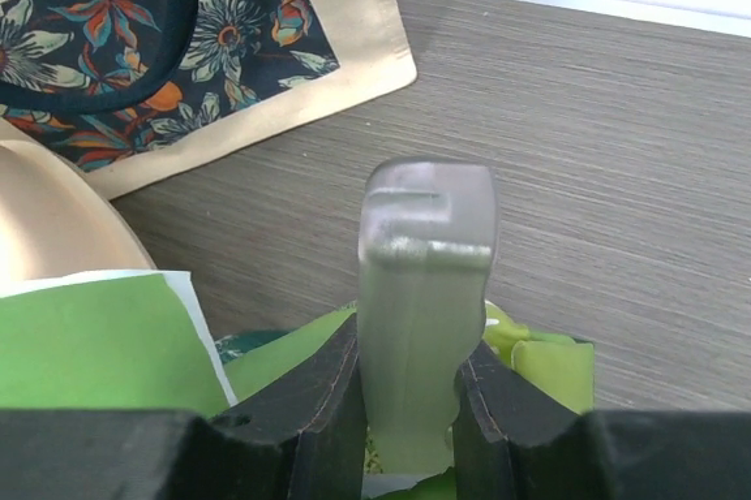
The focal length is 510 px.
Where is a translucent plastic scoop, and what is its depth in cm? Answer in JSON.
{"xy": [430, 211], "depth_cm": 7.8}
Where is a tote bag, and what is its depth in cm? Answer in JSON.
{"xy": [282, 35], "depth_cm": 36.4}
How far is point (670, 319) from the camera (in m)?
0.31
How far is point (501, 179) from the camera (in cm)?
36.3
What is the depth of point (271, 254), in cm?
37.5
